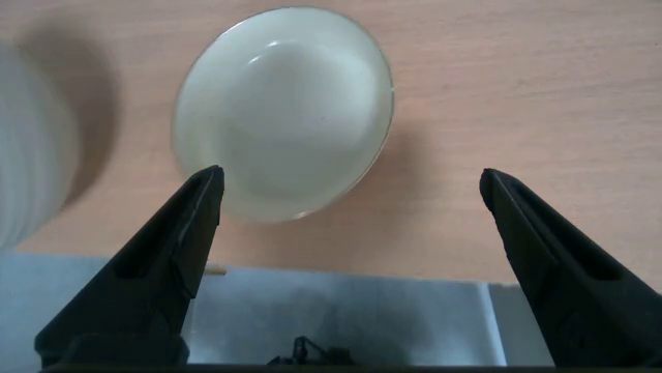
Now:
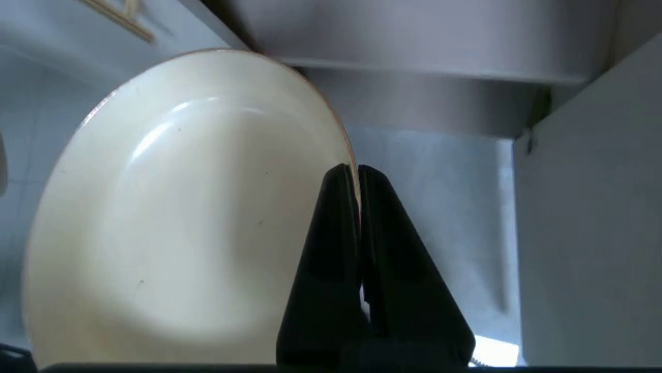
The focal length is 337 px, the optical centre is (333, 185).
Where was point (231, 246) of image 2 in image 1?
out of view
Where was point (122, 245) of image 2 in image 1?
out of view
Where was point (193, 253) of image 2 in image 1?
out of view
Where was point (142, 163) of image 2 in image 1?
out of view
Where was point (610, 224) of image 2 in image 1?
out of view
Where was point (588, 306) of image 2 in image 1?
out of view
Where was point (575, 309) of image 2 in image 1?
out of view
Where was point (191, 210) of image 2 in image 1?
out of view
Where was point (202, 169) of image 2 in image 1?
out of view
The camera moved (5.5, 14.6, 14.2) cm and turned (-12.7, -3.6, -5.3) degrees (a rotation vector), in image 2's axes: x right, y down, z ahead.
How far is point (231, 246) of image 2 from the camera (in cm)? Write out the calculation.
In image 1: out of view, so can't triangulate
Estimated depth ≈ 15.4 cm
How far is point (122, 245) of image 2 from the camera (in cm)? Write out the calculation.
In image 1: out of view, so can't triangulate
Estimated depth ≈ 15.7 cm
